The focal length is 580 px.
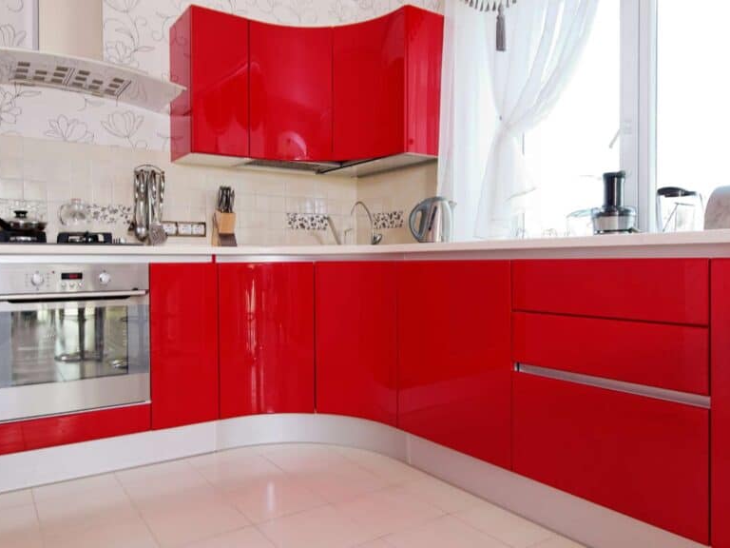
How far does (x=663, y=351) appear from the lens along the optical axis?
4.65 ft

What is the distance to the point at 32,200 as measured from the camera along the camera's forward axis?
8.26ft

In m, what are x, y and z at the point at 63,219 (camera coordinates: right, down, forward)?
(-1.36, -0.25, 2.58)

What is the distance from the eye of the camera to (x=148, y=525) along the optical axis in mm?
1733

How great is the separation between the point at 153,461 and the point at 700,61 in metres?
2.49

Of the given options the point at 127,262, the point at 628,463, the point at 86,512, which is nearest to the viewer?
the point at 628,463

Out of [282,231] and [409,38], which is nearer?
[409,38]

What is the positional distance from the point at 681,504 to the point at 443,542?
2.04 ft

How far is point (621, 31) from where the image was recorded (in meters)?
2.26

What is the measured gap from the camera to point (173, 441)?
231 cm

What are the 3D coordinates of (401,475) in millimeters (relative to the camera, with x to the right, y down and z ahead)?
(135, 749, 2179)

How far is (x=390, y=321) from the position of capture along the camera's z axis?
7.71ft

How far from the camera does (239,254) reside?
2.42 metres

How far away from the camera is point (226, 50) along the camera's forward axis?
2.75 meters

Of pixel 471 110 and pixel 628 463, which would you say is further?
pixel 471 110

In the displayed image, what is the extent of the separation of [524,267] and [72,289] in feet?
5.17

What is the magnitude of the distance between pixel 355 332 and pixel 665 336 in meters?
1.30

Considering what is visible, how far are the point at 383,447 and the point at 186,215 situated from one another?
58.5 inches

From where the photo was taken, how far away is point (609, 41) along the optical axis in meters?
2.33

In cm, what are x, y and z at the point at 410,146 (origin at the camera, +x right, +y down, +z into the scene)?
(21, -60, 276)

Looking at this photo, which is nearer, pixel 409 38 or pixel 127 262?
pixel 127 262

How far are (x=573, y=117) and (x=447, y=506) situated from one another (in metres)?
1.62

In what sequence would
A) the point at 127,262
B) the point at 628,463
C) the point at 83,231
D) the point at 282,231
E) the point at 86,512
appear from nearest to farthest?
the point at 628,463, the point at 86,512, the point at 127,262, the point at 83,231, the point at 282,231
